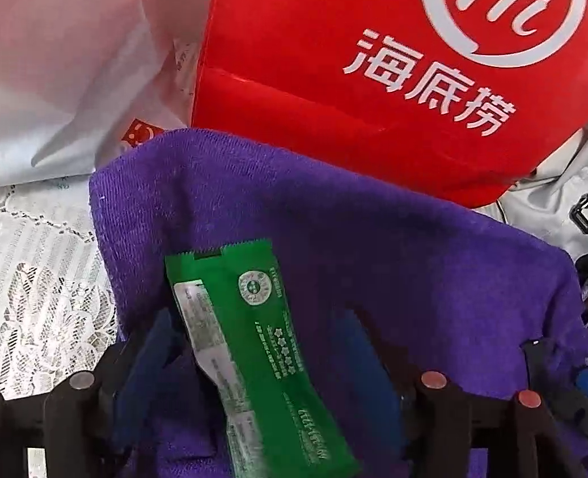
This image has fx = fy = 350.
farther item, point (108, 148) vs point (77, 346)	point (108, 148)
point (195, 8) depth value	18.6 cm
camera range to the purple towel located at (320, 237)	18.2 cm
